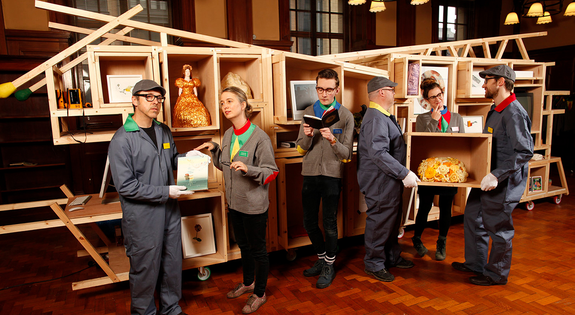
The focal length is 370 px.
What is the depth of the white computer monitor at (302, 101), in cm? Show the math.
Edge pixels: (300, 80), (300, 119)
Physical size ≈ 37.7 cm
Size in pixels = 119 − 80 = 39 px
Distance = focal length × physical size ÷ size in pixels = 370 × 37.7 ÷ 39 = 357.7 cm
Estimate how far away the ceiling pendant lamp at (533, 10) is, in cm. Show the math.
Edge pixels: (526, 14), (543, 14)
Physical size ≈ 30.1 cm
Size in pixels = 543 − 526 = 17 px
Distance = focal length × physical size ÷ size in pixels = 370 × 30.1 ÷ 17 = 655.1 cm
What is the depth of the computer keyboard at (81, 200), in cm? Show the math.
Edge pixels: (68, 205), (92, 196)
Physical size ≈ 21.4 cm
Size in pixels = √((92 − 68)² + (205 − 196)²) = 26 px
Distance = focal length × physical size ÷ size in pixels = 370 × 21.4 ÷ 26 = 304.5 cm
